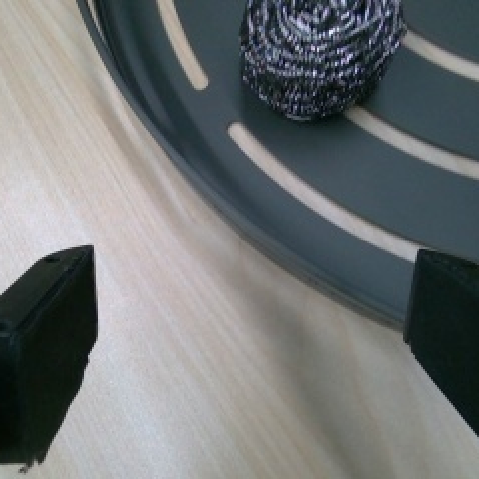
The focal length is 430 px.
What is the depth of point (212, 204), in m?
0.177
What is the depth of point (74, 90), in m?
0.200
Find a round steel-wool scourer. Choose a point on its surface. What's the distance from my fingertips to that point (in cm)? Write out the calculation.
Where the fingertips would meet: at (242, 272), depth ≈ 11.2 cm
Round steel-wool scourer: at (320, 44), depth ≈ 14.5 cm
Ahead = object depth − fingertip depth = 14.5 − 11.2 = 3.3 cm
Right of the fingertips ≈ 2.9 cm
Down from the fingertips ≈ -7.4 cm
Straight-line distance = √(ahead² + right² + down²) = √(3.3² + 2.9² + (-7.4)²) = 8.6 cm
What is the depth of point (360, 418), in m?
0.161
